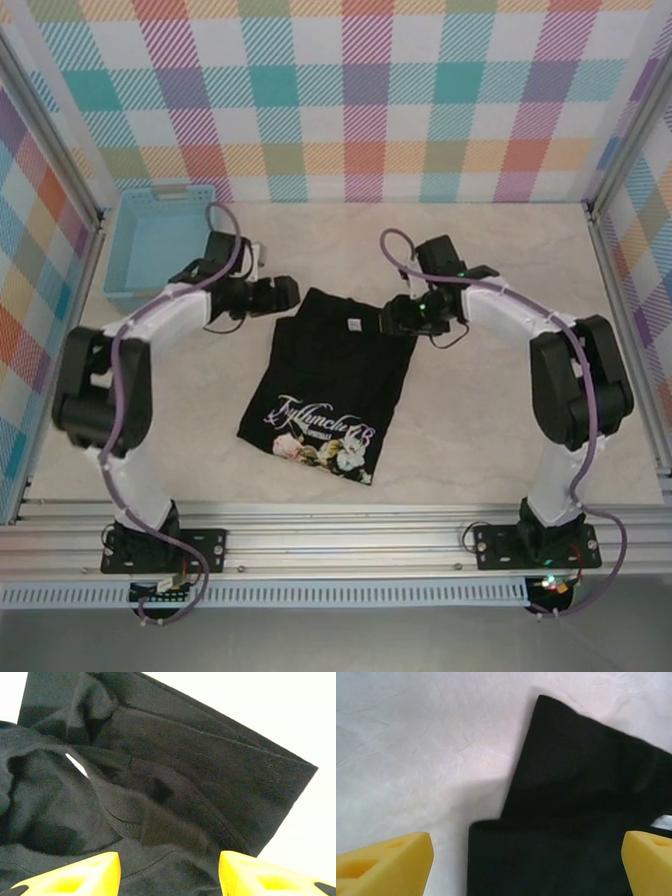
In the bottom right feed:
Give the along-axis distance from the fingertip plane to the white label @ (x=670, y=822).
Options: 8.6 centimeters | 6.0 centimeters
8.6 centimeters

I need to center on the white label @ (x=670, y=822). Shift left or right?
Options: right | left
right

